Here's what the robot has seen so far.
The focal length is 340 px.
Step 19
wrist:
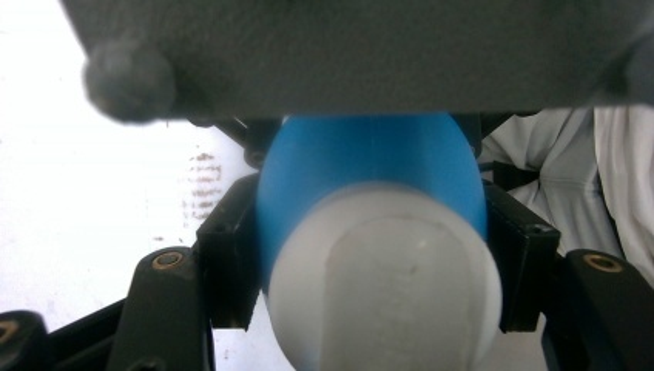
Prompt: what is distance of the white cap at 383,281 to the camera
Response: 0.059 metres.

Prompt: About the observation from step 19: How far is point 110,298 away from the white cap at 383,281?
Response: 0.381 metres.

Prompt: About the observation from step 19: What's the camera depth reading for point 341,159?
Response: 0.074 metres.

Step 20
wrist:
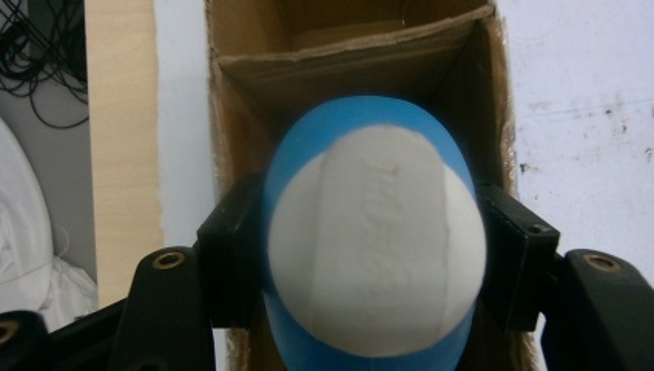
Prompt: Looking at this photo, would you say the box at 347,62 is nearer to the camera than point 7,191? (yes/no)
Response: Yes.

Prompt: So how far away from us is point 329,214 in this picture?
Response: 0.066 metres.

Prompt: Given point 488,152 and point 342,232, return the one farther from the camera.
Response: Point 488,152.

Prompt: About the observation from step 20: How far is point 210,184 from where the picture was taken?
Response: 0.300 metres.

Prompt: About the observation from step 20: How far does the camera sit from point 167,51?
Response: 0.315 metres.

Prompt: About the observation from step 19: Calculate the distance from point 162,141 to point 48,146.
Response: 0.119 metres.

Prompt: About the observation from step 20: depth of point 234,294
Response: 0.078 metres.

